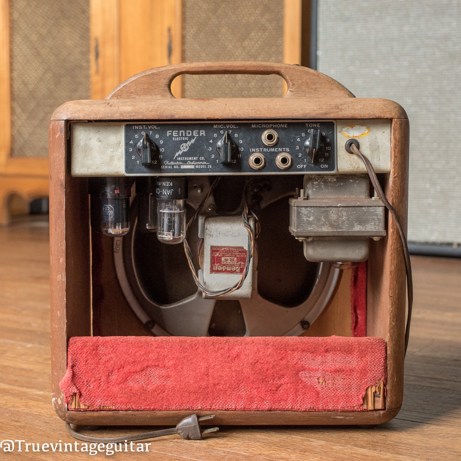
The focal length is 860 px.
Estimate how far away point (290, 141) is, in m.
0.924
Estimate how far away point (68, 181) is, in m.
0.929
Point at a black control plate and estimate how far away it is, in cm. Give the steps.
Location: (246, 140)
Edge pixels: (126, 148), (335, 146)
Span in pixels = sqrt((335 - 126)^2 + (148 - 146)^2) = 209 px
Physical span: about 22.4 cm
Depth = focal length * physical span / span in pixels = 860 * 22.4 / 209 = 92.2 cm
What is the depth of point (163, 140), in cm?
92.4
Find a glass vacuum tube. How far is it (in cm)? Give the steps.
Location: (171, 209)
Edge pixels: (171, 177), (171, 243)
Span in pixels = 243 - 177 = 66 px
Physical span: about 7.6 cm
Depth = focal length * physical span / span in pixels = 860 * 7.6 / 66 = 99.0 cm
